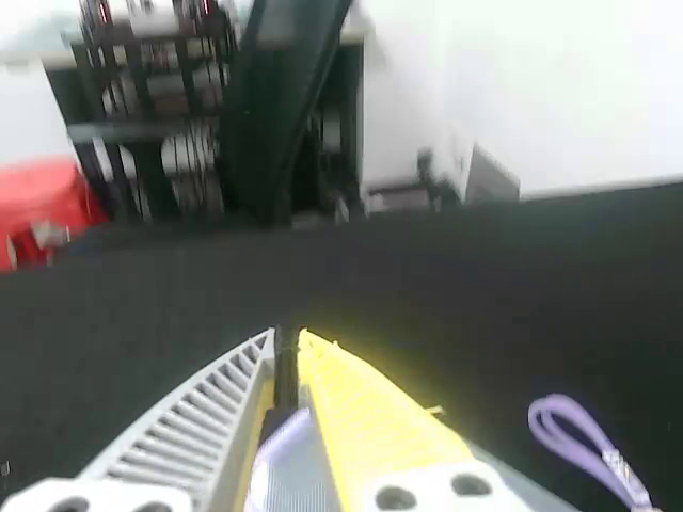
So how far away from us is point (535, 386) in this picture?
Roughly 40 cm.

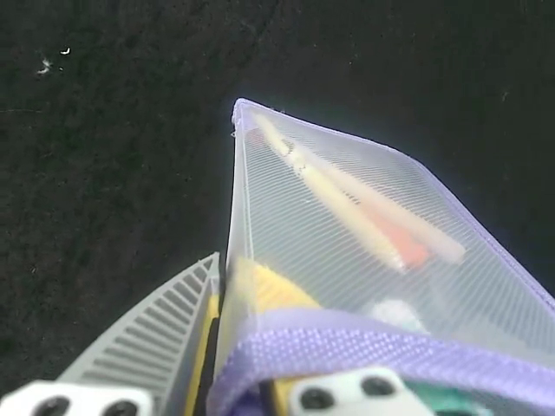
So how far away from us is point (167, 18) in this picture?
Roughly 25 cm.

